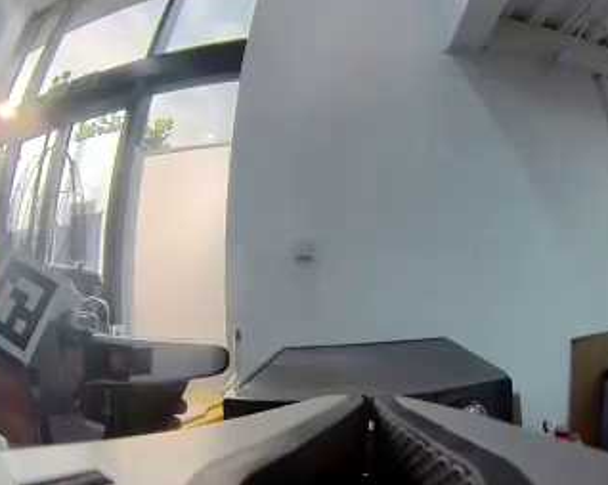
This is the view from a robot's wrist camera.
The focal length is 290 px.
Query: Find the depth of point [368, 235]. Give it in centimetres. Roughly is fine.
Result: 132 cm
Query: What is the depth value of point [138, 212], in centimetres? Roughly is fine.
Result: 194 cm
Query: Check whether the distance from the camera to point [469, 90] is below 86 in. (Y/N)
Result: Y
